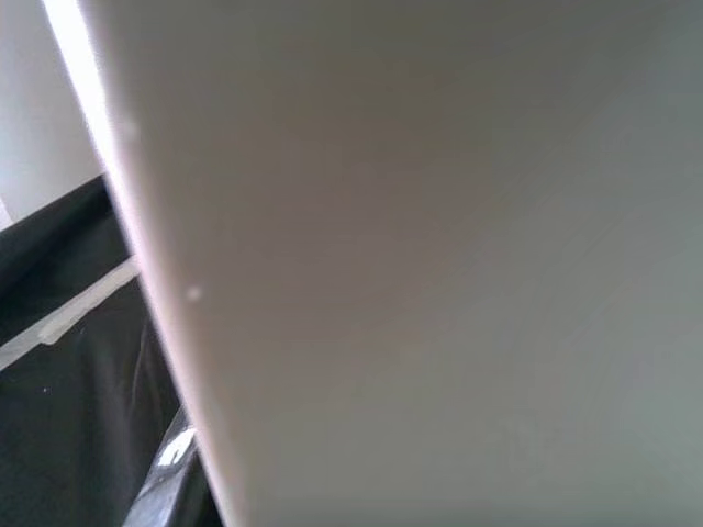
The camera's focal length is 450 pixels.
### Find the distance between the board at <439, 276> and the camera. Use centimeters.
3.3 cm.

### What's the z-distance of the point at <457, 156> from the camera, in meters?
Around 0.030 m.

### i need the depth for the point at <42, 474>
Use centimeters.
Roughly 17.5 cm from the viewpoint.

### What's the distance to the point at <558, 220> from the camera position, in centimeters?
About 3.1 cm.

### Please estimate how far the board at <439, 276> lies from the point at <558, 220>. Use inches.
About 0.4 in, straight-line.

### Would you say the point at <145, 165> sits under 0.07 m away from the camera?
Yep

